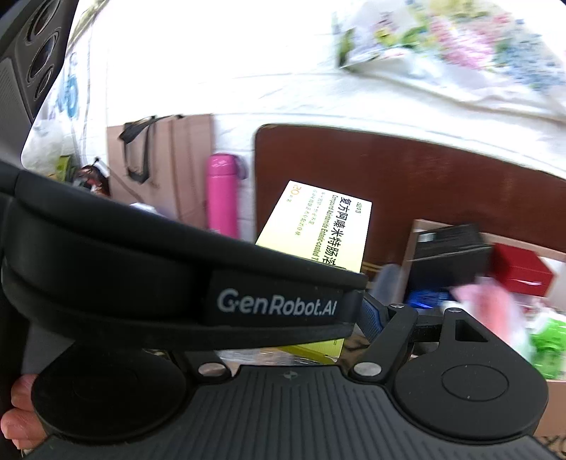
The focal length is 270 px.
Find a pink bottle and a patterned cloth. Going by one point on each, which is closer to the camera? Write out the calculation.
Pink bottle: pixel (223, 168), depth ≈ 49.9 cm
Patterned cloth: pixel (470, 51), depth ≈ 24.4 cm
Compare the depths: 24.4 < 49.9
Answer: patterned cloth
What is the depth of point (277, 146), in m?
0.47
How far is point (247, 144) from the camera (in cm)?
51.0
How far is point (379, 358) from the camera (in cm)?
6.2
